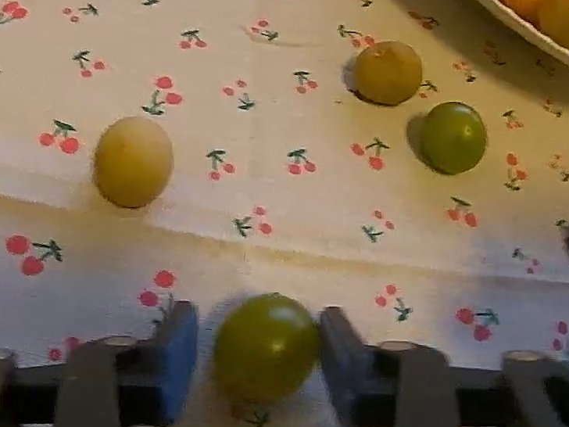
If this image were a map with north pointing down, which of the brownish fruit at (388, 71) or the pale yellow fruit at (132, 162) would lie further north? the pale yellow fruit
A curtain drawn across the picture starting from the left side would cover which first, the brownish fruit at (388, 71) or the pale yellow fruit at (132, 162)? the pale yellow fruit
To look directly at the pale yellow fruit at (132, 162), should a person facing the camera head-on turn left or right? right
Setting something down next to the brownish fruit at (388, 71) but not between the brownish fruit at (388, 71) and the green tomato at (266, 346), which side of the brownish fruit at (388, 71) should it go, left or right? right
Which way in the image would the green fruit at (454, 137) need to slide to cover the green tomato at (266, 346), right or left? left
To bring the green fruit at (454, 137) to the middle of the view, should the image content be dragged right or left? left
